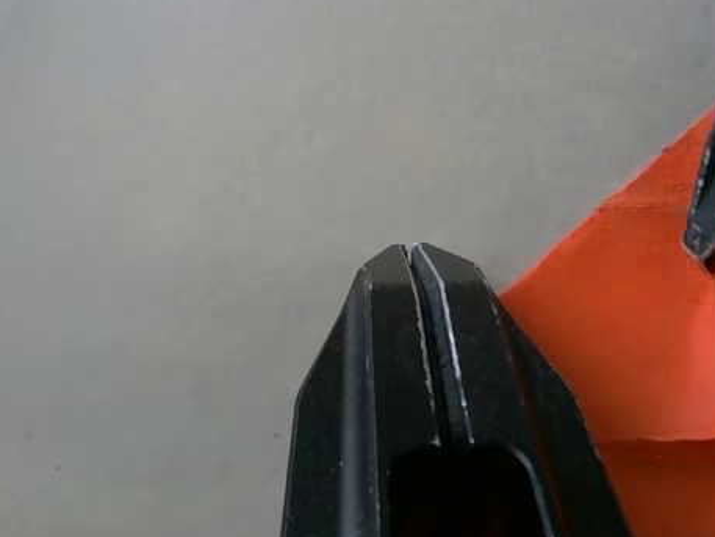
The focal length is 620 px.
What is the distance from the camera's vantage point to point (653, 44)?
0.327ft

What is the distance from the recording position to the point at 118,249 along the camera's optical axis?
11.3 centimetres

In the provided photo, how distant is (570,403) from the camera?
66 millimetres

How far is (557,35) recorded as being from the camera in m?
0.106

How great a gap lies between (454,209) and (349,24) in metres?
0.048

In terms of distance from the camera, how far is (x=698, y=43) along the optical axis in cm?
9.8

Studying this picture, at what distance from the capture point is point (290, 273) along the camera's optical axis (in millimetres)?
104

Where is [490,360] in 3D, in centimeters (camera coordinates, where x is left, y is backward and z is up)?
(-1.4, -6.6, -1.0)

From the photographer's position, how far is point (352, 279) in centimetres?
10.1

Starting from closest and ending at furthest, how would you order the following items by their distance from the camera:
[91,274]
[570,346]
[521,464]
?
[521,464] → [570,346] → [91,274]

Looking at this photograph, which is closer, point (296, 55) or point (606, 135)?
point (606, 135)

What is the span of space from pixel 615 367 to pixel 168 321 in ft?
0.233

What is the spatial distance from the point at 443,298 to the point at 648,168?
0.043 m

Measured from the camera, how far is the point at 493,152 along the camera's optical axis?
10.1 cm

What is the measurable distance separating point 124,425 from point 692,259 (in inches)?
3.56

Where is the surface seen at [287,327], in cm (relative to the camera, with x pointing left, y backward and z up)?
(1.1, -10.0, -0.9)

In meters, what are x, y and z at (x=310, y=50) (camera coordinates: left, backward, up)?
(0.009, -0.121, 0.044)

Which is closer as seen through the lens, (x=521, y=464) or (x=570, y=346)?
(x=521, y=464)

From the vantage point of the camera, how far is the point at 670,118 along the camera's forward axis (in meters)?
0.094

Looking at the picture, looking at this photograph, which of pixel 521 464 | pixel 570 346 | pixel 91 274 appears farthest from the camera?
pixel 91 274

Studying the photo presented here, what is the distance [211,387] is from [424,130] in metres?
0.056
